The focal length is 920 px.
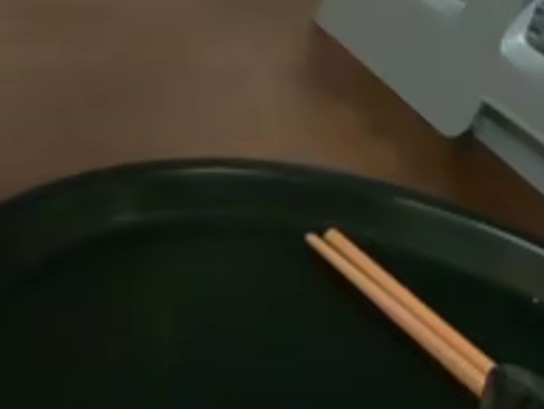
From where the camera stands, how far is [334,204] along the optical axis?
0.441 metres

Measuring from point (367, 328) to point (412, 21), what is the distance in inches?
9.90

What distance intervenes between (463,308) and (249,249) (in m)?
0.092

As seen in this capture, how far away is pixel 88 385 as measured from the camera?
33.0 cm

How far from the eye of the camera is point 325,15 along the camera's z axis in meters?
0.661

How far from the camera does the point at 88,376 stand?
1.091ft

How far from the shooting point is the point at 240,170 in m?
0.427

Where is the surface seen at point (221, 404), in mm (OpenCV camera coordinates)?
(-20, 71, 342)

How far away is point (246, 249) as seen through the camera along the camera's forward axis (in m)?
0.417

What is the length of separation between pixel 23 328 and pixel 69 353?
0.020 m

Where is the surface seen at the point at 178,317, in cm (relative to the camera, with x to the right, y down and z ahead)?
(-3.8, 4.4, 37.1)

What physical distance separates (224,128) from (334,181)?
92 millimetres

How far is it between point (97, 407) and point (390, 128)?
292 millimetres

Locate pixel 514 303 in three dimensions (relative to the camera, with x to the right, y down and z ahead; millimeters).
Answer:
(100, 41, 439)

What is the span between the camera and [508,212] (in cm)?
51.3

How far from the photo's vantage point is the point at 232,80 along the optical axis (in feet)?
1.840

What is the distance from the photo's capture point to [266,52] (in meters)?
0.607

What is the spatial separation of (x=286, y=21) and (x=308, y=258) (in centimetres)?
27.5
